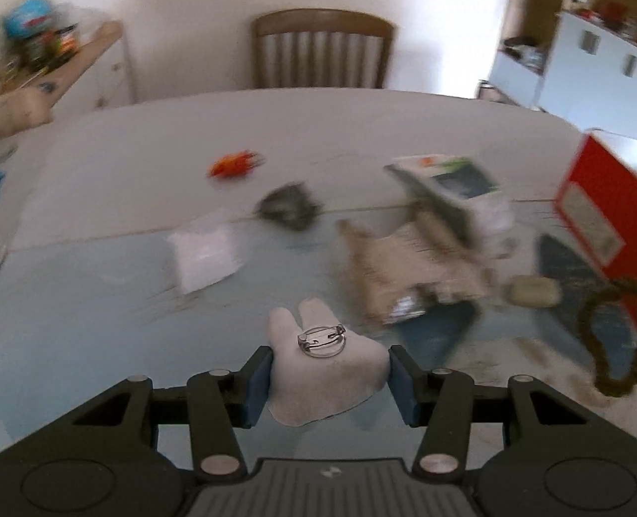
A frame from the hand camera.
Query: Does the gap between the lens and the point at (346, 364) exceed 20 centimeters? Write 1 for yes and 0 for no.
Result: 0
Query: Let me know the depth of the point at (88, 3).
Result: Roughly 76.1 centimeters from the viewpoint.
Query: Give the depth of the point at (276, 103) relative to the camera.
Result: Close to 49.7 centimeters.
